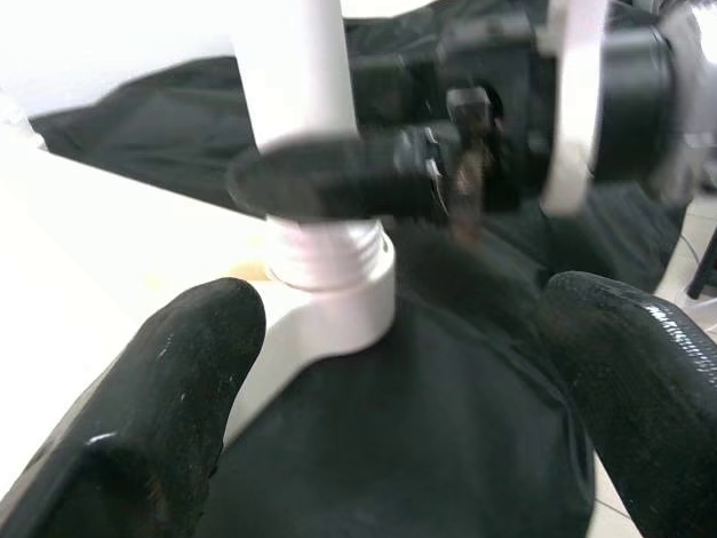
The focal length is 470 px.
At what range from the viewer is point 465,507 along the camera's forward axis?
154 millimetres

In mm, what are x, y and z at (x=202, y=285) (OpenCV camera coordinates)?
(-31, 3, 91)

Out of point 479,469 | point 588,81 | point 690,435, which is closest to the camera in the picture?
point 690,435

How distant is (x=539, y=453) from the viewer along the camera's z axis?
0.548ft

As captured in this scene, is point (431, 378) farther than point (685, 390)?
Yes

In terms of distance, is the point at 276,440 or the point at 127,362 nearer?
the point at 127,362

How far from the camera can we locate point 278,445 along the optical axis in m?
0.175

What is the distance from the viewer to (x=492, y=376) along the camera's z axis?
19.4cm

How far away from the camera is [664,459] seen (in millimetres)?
63

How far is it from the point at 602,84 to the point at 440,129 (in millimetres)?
41

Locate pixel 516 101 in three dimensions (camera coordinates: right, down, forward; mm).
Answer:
(41, -43, 118)

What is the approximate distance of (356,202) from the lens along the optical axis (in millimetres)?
125

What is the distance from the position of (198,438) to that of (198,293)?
0.093ft

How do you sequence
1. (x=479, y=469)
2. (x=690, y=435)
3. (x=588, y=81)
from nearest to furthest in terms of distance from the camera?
(x=690, y=435) < (x=588, y=81) < (x=479, y=469)

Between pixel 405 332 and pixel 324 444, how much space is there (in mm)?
67

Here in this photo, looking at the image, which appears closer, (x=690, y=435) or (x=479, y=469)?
(x=690, y=435)

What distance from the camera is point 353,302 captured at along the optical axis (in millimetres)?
195

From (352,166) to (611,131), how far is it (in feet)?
0.220

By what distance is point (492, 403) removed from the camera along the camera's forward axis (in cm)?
18.4

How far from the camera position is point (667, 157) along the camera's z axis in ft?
0.396

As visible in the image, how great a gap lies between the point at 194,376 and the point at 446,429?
0.132 meters

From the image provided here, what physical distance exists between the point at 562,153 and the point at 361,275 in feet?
0.311

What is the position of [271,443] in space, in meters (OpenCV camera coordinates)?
(-0.034, 0.068, 0.176)
